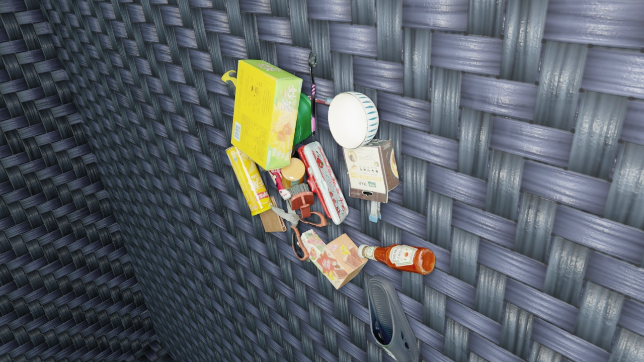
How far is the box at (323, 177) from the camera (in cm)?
112.3
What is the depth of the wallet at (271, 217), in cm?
143.8
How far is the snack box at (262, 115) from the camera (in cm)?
104.0
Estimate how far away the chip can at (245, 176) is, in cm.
137.3
